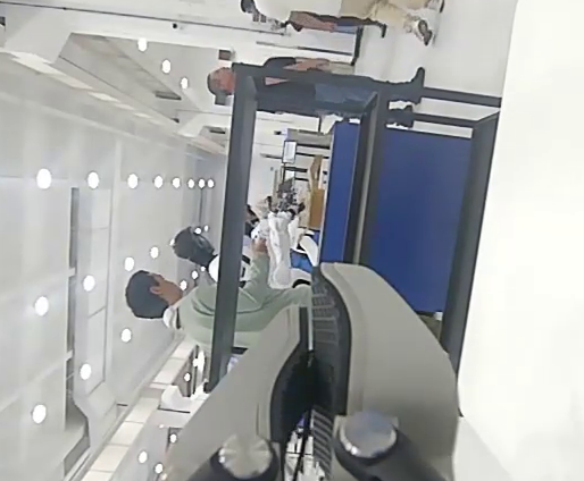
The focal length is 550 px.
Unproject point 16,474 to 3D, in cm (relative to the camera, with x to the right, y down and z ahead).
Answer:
(-278.4, 238.7, 530.4)

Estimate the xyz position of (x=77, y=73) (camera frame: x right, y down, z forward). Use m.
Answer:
(-2.175, -1.774, 5.885)

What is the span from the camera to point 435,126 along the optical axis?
2.059 meters

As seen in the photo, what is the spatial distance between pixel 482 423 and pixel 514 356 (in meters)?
0.107

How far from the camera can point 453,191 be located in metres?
1.789

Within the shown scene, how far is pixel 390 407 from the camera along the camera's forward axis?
0.097 meters

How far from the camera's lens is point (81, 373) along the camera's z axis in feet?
20.747

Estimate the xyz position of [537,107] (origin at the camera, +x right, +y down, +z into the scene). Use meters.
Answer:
(0.291, -0.154, 0.640)

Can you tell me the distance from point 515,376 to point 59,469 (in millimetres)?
6534

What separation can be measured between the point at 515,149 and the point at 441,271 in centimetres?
118.6

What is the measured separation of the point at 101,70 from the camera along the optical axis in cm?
634.2

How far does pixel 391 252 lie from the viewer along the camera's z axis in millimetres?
1834

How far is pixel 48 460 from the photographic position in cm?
576.4

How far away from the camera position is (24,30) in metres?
5.137

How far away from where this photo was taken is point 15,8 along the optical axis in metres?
5.147

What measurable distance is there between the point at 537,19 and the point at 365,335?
683 millimetres
